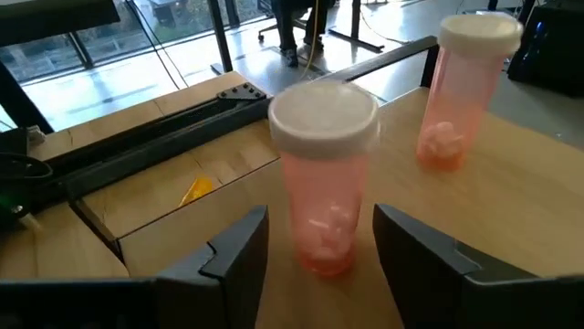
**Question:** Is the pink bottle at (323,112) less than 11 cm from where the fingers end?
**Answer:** Yes

